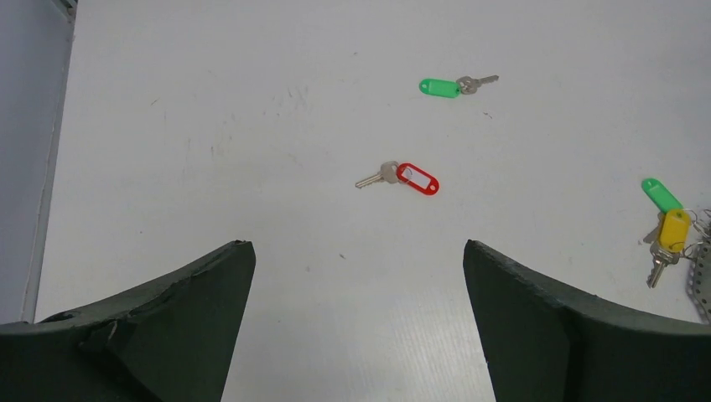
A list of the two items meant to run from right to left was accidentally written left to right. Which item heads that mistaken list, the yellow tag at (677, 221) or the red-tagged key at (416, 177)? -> the red-tagged key
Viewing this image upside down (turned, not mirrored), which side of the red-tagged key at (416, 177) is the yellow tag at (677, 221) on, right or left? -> left
